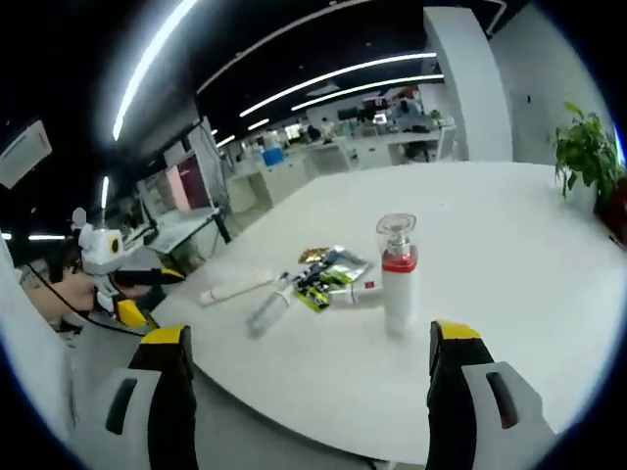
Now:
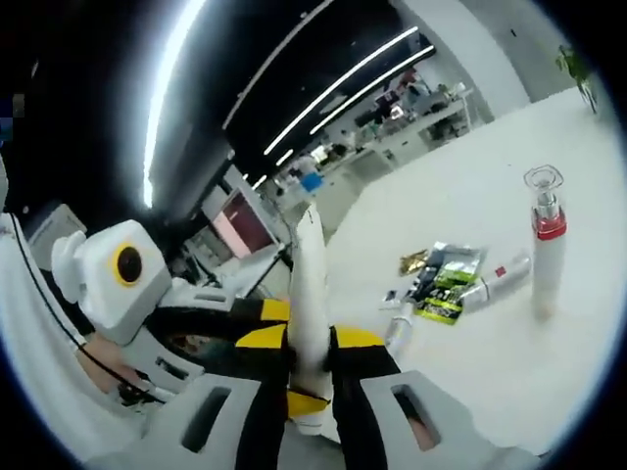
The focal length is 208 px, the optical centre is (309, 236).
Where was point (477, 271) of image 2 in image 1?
[358, 278]
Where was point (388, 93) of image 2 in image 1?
[380, 99]
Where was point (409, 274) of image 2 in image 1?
[305, 264]
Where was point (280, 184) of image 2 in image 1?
[245, 148]
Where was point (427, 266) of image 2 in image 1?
[321, 262]
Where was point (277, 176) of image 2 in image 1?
[245, 140]
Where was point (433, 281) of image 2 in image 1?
[319, 274]
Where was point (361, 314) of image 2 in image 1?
[257, 284]
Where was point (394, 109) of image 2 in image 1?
[378, 115]
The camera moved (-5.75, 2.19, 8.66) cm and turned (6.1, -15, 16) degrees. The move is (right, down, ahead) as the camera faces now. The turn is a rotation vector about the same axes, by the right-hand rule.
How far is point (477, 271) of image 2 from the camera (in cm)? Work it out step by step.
In image 1: (358, 278)
Lens distortion: too large to triangulate
Depth ~ 24.4 cm
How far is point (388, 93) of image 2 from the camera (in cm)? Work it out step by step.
In image 1: (380, 99)
Lens distortion: too large to triangulate
Depth ~ 379.6 cm
